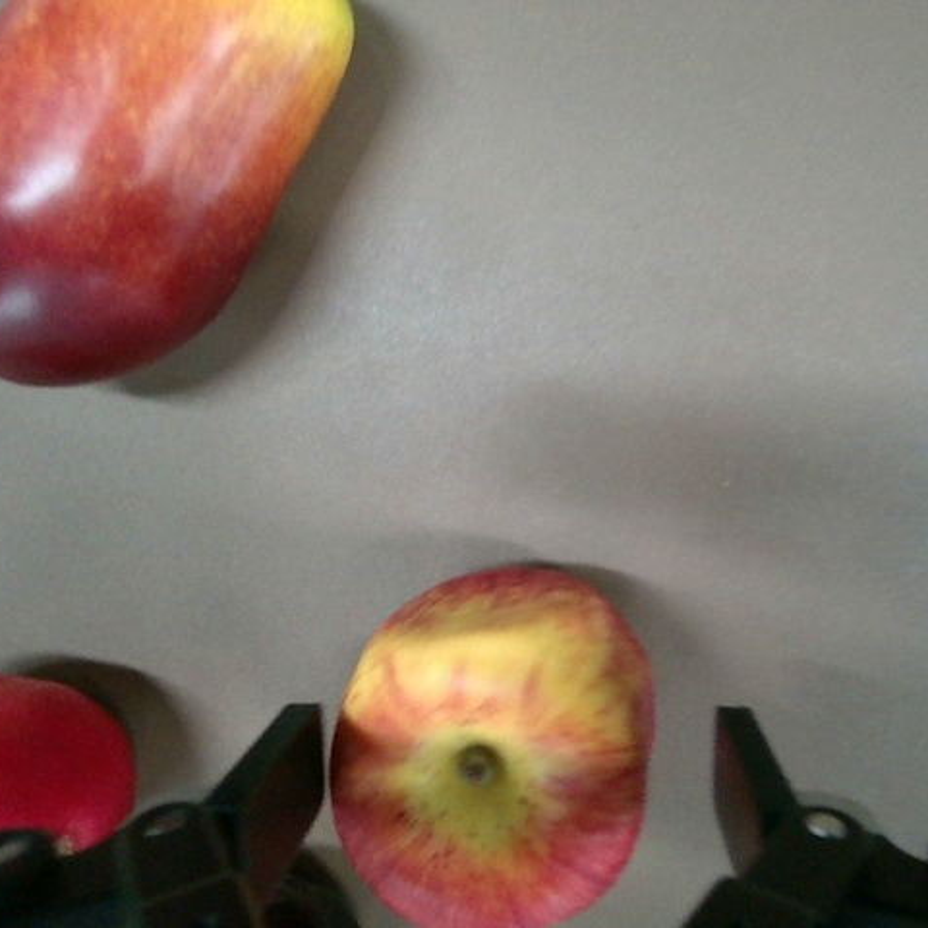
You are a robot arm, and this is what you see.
You're looking through the wrist camera. How would you move to aim straight at the apple? 3 mm left and 14 mm up, roughly.
